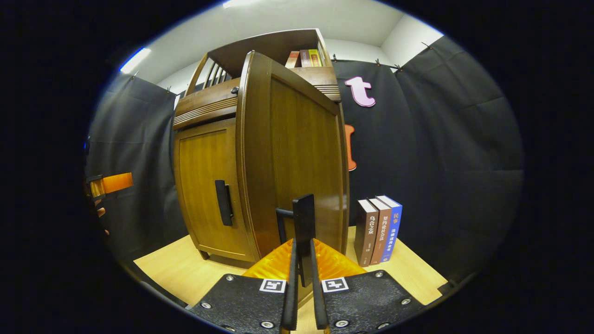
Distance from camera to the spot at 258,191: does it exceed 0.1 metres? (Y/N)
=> Y.
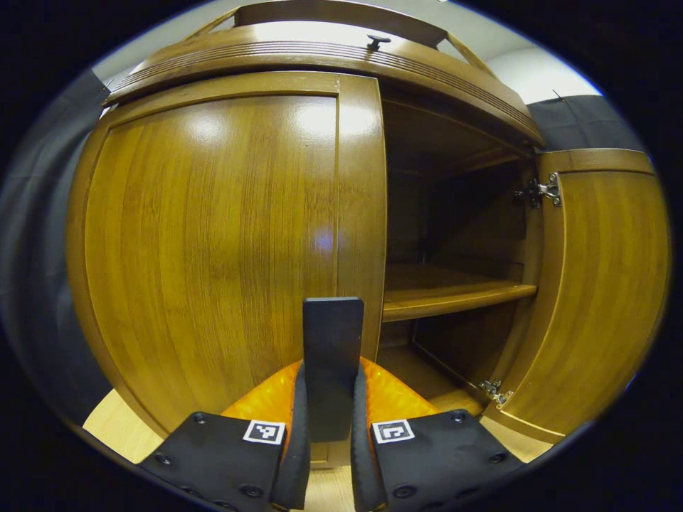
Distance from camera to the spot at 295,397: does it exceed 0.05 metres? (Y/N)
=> Y.
